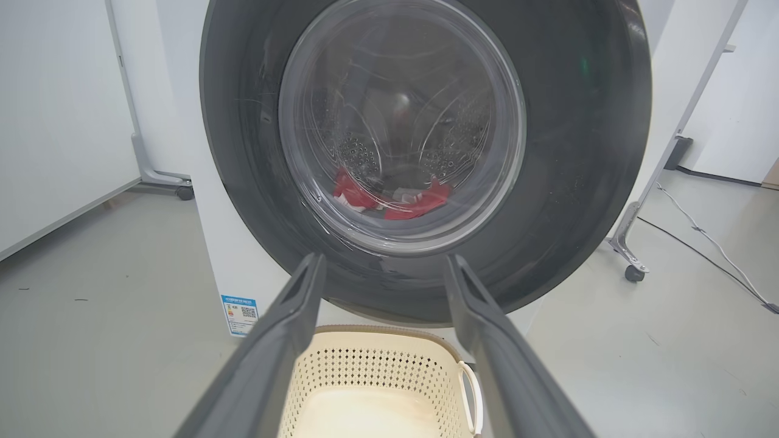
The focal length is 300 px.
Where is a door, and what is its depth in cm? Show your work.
Location: (584, 152)
Endpoints: (213, 163), (641, 163)
Apparent span = 641 - 213 = 428 px
Real span: about 46.5 cm
Distance from the camera = focal length * real span / apparent span = 300 * 46.5 / 428 = 32.6 cm
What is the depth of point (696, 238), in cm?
130.2
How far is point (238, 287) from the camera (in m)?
0.499
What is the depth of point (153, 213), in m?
0.933
